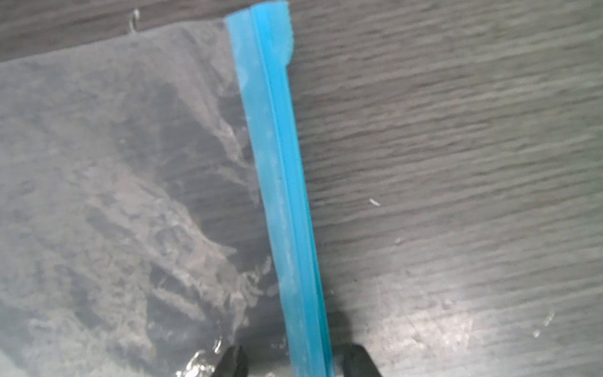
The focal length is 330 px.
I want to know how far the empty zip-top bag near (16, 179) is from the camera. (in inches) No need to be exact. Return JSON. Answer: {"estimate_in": 3}
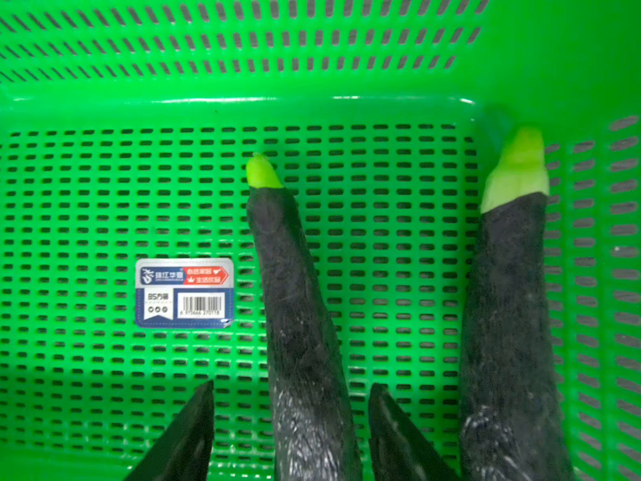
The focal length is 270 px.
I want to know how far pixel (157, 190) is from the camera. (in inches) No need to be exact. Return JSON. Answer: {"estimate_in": 6}
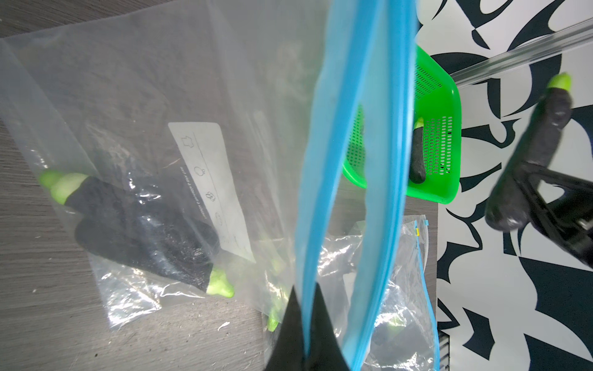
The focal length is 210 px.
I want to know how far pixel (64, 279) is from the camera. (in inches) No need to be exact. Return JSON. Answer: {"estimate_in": 8}
